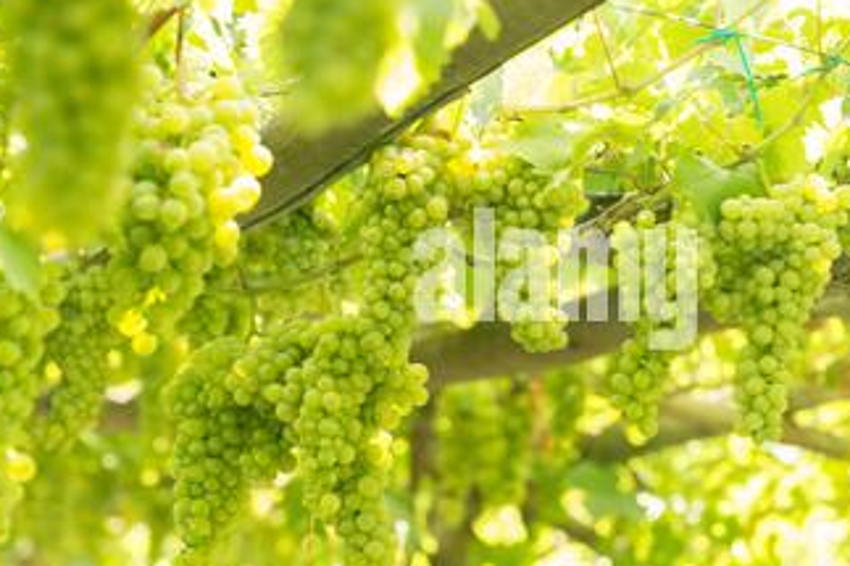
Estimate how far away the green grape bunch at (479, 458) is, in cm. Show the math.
Opposite edges: (477, 382), (477, 516)
True size ≈ 14.2 cm
Size in the image = 516 - 382 = 134 px
Focal length ≈ 2750 px
Depth = focal length · true size / size in the image = 2750 · 14.2 / 134 = 291.4 cm
